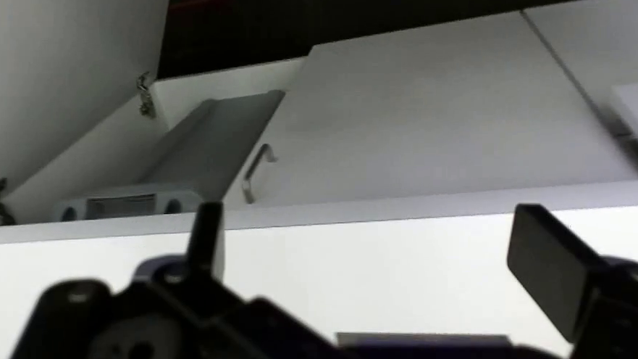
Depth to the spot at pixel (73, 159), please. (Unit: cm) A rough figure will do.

~97 cm

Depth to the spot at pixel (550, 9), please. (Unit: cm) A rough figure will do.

~109 cm

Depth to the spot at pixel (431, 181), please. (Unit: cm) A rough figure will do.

~58 cm

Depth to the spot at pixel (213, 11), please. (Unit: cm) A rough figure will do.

~133 cm

